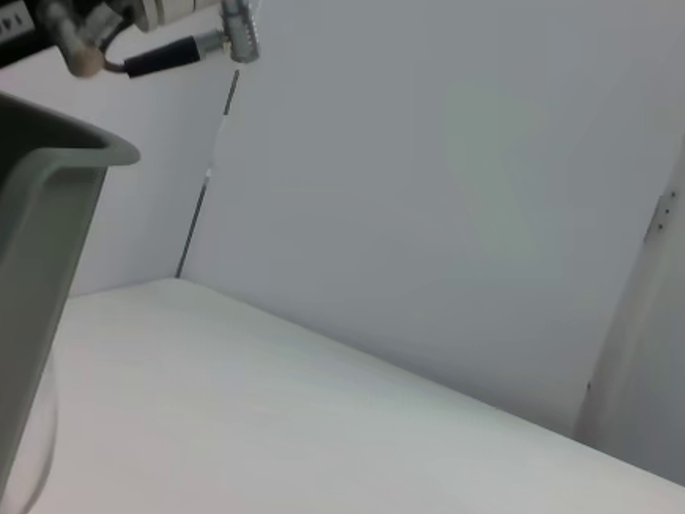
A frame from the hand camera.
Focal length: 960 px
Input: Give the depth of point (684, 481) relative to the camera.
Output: It's roughly 808 mm from the lens.
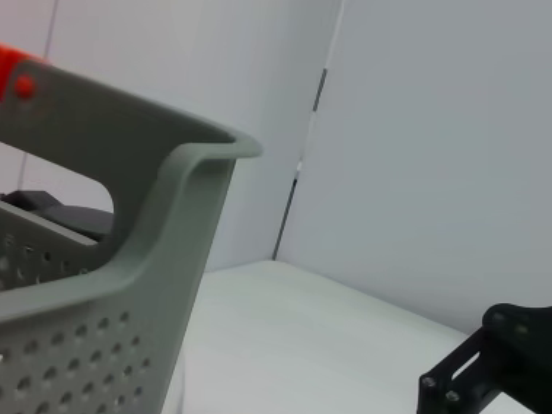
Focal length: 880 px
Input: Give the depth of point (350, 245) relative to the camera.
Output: It's roughly 890 mm from the lens.
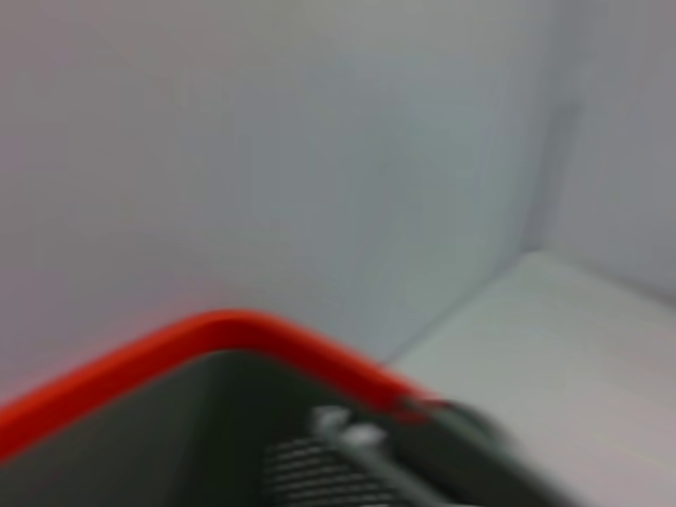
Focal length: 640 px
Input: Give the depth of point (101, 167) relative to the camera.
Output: It's roughly 291 mm from the lens.
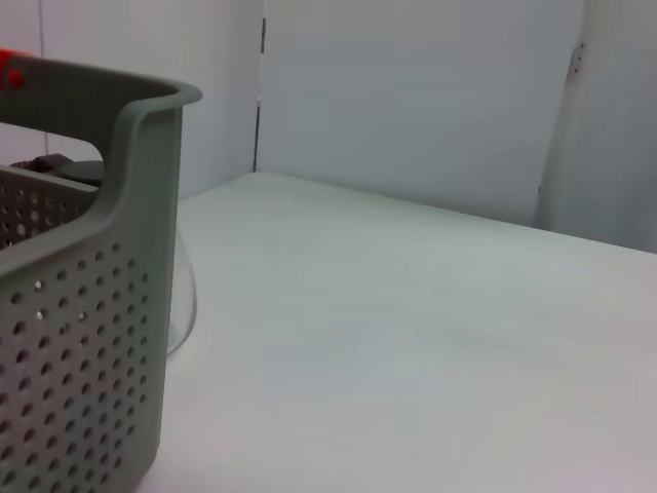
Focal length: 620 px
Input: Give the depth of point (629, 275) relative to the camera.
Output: It's roughly 641 mm from the lens.
